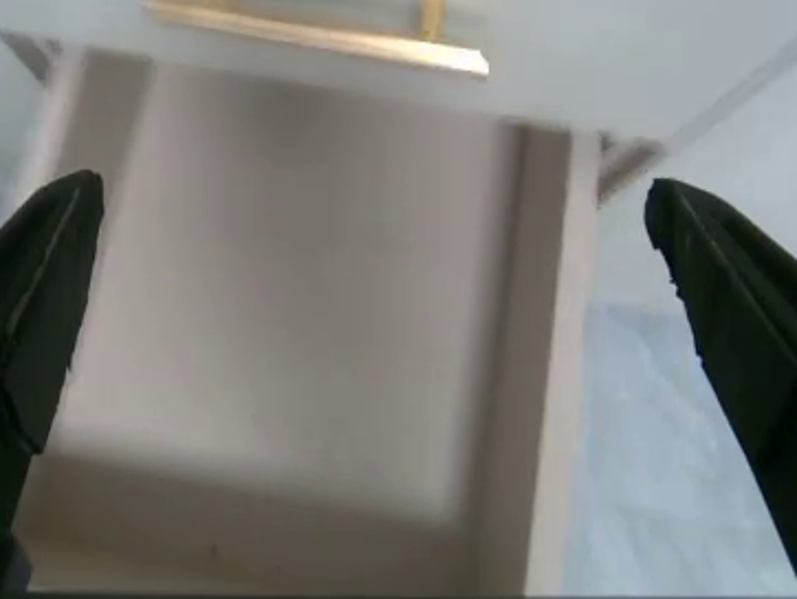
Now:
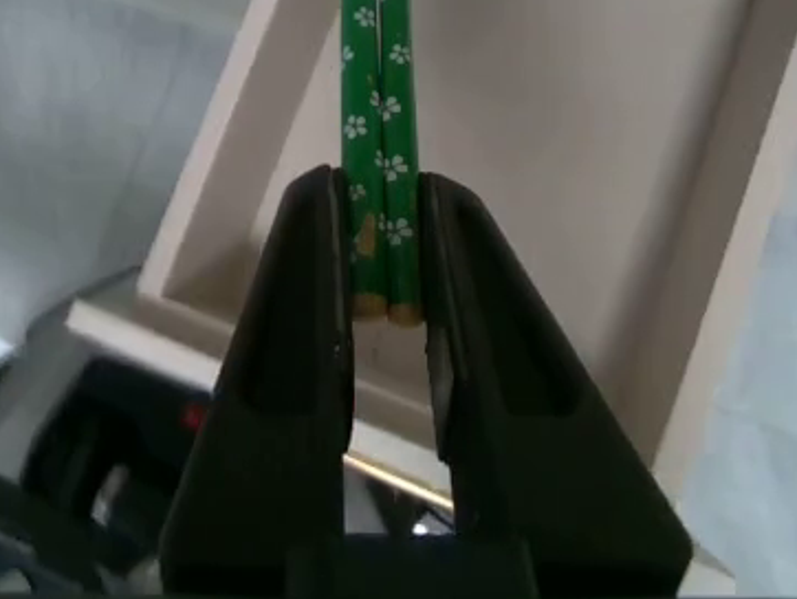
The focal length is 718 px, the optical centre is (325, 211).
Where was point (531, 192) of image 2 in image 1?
[351, 346]
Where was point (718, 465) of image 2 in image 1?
[585, 558]
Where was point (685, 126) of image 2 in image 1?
[487, 257]
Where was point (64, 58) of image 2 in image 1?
out of view
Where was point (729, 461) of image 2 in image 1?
[594, 551]
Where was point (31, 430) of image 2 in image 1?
out of view
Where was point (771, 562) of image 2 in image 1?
out of view
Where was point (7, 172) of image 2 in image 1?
out of view
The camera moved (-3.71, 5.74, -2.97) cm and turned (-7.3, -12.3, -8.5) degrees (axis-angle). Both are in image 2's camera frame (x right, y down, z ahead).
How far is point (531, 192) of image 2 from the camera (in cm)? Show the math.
Same point in image 1: (351, 346)
Lens distortion: small
Corrected for the turn = (351, 346) rotated by (7.3, 12.3, 8.5) degrees = (493, 269)
Disparity in y = 269 - 192 = 77 px
Pixels from centre = 269 - 211 = 58 px
Depth = (focal length * move down - pixels from centre * move ahead) / disparity = (718 * 5.74 - 58 * (-2.97)) / 77 = (4121.32 - (-172.26)) / 77 = 4293.58 / 77 = 55.8 cm
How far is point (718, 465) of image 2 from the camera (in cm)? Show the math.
Same point in image 1: (585, 558)
Lens distortion: small
Corrected for the turn = (585, 558) rotated by (7.3, 12.3, 8.5) degrees = (702, 525)
Disparity in y = 525 - 465 = 60 px
Pixels from centre = 525 - 211 = 314 px
Depth = (focal length * move down - pixels from centre * move ahead) / disparity = (718 * 5.74 - 314 * (-2.97)) / 60 = (4121.32 - (-932.58)) / 60 = 5053.9 / 60 = 84.2 cm
